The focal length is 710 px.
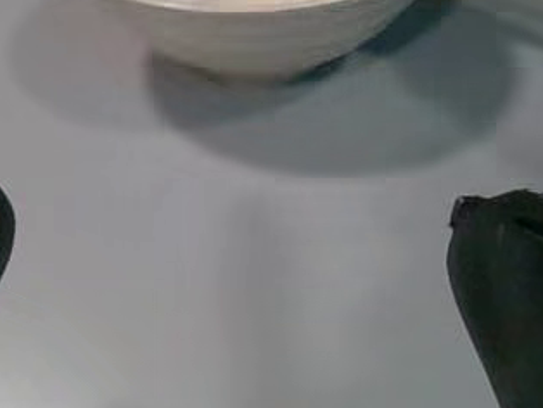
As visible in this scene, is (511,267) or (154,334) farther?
(154,334)

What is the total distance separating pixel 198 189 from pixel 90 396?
0.087 metres

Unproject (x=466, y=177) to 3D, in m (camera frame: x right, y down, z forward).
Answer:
(0.067, -0.010, 0.258)

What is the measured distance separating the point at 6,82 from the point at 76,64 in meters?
0.034

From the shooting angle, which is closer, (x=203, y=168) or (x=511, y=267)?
(x=511, y=267)

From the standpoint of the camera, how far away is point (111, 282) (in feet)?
0.737

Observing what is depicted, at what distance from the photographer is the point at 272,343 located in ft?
0.685

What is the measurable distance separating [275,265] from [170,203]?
47 mm

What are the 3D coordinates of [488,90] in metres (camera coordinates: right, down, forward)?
(0.085, -0.045, 0.292)

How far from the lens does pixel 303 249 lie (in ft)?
0.770

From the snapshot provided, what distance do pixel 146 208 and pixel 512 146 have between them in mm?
135

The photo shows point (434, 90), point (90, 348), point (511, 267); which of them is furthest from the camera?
point (434, 90)

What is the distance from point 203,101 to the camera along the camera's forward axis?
0.291 m

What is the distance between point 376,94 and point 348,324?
0.113 metres

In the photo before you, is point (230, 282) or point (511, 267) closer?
point (511, 267)

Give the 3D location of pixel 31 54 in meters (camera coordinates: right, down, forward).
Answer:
(-0.115, -0.072, 0.323)

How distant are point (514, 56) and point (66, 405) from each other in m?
0.229

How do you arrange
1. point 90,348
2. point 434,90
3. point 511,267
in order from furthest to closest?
point 434,90 > point 90,348 > point 511,267

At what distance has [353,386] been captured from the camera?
198 mm

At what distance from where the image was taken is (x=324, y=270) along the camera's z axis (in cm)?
22.8

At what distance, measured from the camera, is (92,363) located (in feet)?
0.667

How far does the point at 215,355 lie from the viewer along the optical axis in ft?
0.676

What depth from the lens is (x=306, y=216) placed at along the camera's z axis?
0.803 ft
